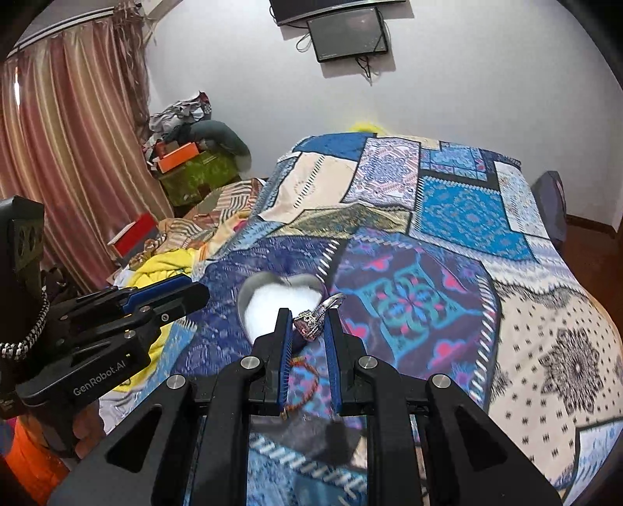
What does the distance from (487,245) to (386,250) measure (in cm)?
23.4

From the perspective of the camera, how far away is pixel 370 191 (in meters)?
0.548

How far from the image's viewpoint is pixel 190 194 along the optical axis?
1.510 metres

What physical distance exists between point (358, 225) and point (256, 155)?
153.1cm

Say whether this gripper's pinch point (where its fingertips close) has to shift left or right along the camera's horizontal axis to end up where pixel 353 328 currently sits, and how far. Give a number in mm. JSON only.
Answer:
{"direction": "right", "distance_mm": 50}

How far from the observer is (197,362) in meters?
0.234

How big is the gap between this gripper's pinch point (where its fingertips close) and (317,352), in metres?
0.117

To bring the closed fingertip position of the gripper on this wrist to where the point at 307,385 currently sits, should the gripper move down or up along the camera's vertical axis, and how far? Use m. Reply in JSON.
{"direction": "down", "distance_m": 0.083}

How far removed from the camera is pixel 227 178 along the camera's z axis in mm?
1678

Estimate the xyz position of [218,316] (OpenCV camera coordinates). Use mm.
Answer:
(-107, 75, 285)

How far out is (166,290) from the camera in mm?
156

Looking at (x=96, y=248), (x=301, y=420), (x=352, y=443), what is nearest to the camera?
(x=352, y=443)

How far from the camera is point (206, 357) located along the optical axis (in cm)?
24.0

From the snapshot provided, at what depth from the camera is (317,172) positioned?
61.7cm

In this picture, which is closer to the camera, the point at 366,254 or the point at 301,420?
the point at 301,420

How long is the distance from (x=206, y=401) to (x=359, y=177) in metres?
0.614

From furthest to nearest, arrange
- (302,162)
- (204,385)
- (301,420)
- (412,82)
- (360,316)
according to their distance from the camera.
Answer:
(412,82) → (302,162) → (360,316) → (301,420) → (204,385)

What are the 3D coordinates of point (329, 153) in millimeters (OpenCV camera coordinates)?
(74, -304, 653)

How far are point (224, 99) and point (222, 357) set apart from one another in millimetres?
1778

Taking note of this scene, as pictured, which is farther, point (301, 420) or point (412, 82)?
point (412, 82)

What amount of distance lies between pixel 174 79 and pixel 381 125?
1.686 meters

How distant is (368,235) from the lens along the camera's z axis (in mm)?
329

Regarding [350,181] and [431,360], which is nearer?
[431,360]

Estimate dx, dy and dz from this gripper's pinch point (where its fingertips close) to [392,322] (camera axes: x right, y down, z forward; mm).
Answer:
(87, 27, 91)

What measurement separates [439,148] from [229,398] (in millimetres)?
764

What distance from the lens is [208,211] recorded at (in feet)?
3.500

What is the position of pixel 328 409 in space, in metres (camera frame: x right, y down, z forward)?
(0.022, 0.135, 0.183)
